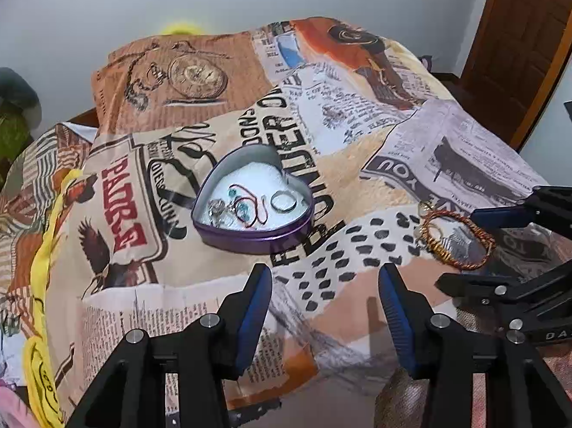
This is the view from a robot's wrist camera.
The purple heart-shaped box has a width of 92 millimeters.
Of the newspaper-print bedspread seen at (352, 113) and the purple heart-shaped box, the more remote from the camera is the newspaper-print bedspread.
